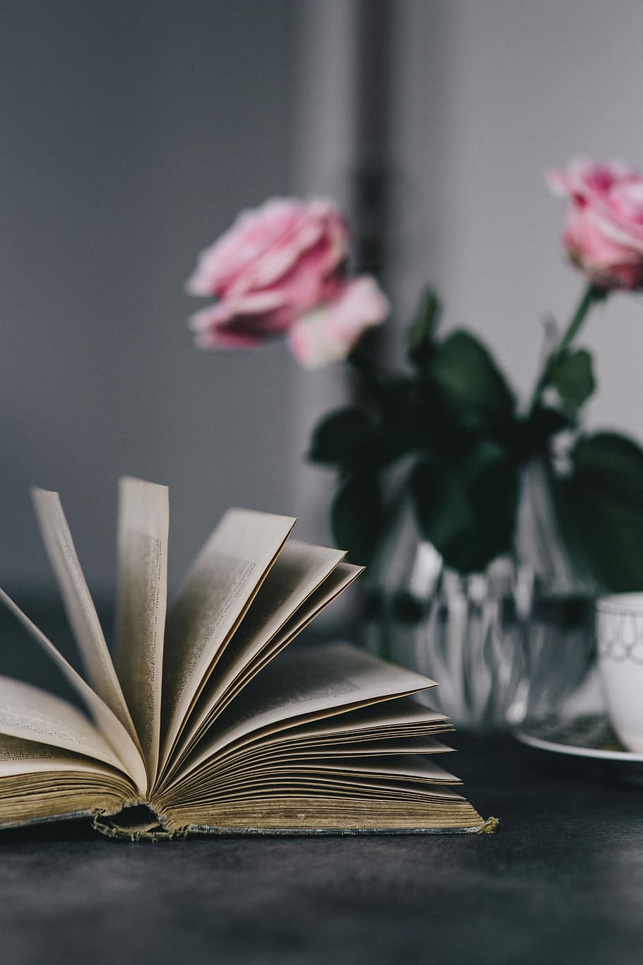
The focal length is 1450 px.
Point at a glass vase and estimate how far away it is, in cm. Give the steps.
Position in the image: (488, 618)
Edges: (368, 599), (592, 634)
Size in the image = √((592 − 368)² + (634 − 599)²) = 227 px
True size ≈ 10.6 cm
Distance from the camera = focal length × true size ÷ size in the image = 1450 × 10.6 ÷ 227 = 67.7 cm
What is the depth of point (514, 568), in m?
0.672
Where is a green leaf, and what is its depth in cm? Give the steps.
Position in the image: (468, 507)
Edges: (465, 572), (473, 449)
Size in the image = √((473 − 465)² + (572 − 449)²) = 123 px
True size ≈ 5.6 cm
Distance from the camera = focal length × true size ÷ size in the image = 1450 × 5.6 ÷ 123 = 66.0 cm
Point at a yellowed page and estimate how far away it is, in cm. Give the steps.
Position in the image: (142, 607)
Edges: (139, 480), (150, 784)
Size in the image = √((150 − 139)² + (784 − 480)²) = 304 px
True size ≈ 12.1 cm
Distance from the camera = focal length × true size ÷ size in the image = 1450 × 12.1 ÷ 304 = 57.7 cm
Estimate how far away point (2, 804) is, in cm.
52.0
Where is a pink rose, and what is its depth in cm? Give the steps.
Position in the image: (270, 271)
Edges: (197, 333), (339, 213)
Size in the image = √((339 − 197)² + (333 − 213)²) = 186 px
True size ≈ 8.7 cm
Distance from the camera = focal length × true size ÷ size in the image = 1450 × 8.7 ÷ 186 = 67.8 cm
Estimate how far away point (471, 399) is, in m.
0.672
